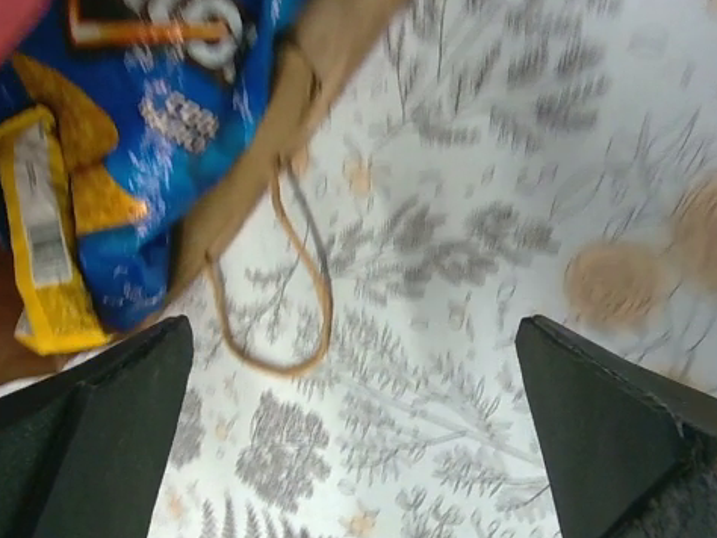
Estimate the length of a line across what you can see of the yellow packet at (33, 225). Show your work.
True size ≈ 12.1 cm
Endpoints: (7, 122), (67, 353)
Apparent size = sqrt((67 - 7)^2 + (353 - 122)^2) = 239 px
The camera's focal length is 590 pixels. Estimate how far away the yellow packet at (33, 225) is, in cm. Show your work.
Depth = focal length * true size / apparent size = 590 * 12.1 / 239 = 29.9 cm
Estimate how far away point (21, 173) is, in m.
0.291
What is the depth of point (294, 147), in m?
0.265
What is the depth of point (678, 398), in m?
0.089
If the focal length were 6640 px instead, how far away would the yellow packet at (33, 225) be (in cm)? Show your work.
Depth = focal length * true size / apparent size = 6640 * 12.1 / 239 = 336.2 cm
